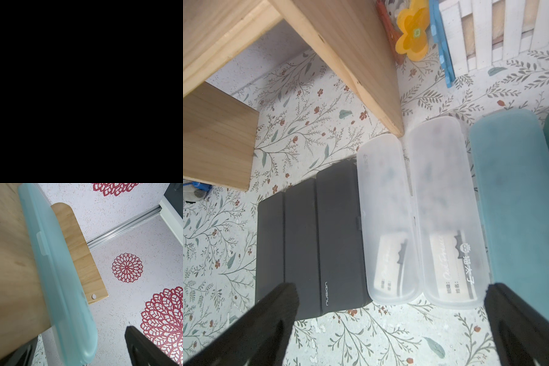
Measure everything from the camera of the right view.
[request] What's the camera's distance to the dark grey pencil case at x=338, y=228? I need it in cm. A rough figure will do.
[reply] 31 cm.
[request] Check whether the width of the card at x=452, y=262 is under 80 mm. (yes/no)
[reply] Yes.
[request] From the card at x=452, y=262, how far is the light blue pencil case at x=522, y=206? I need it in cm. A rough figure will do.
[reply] 10 cm.
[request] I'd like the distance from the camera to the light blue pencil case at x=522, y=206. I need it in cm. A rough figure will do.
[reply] 22 cm.
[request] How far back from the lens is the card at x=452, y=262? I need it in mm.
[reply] 244 mm.
